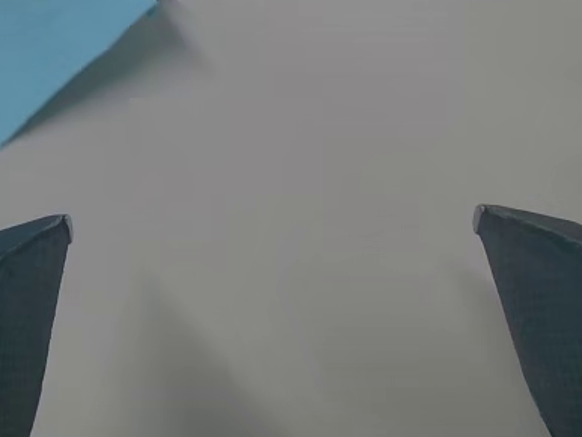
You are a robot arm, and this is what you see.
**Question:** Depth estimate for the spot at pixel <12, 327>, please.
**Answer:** Around 2.9 in

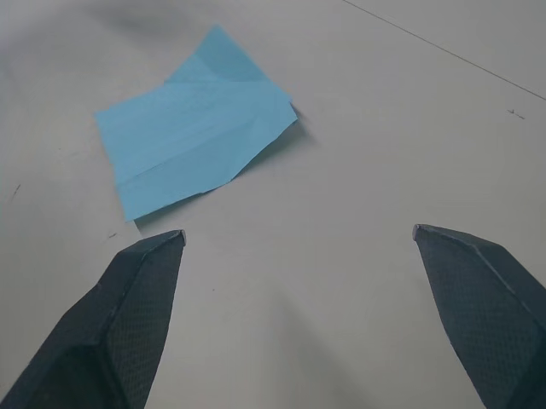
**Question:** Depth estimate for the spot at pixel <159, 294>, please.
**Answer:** Around 3.2 in

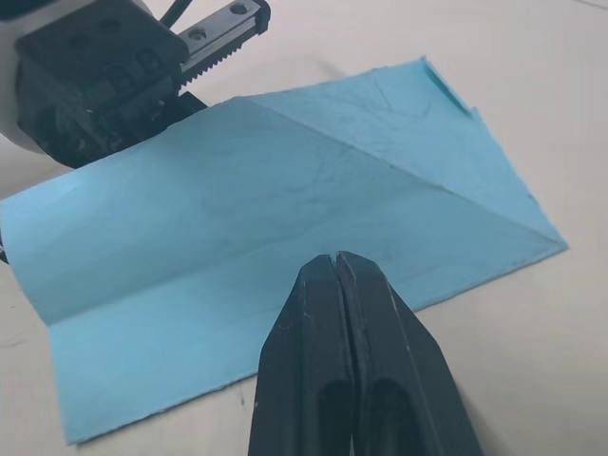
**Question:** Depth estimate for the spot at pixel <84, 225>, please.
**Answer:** Around 4.1 in

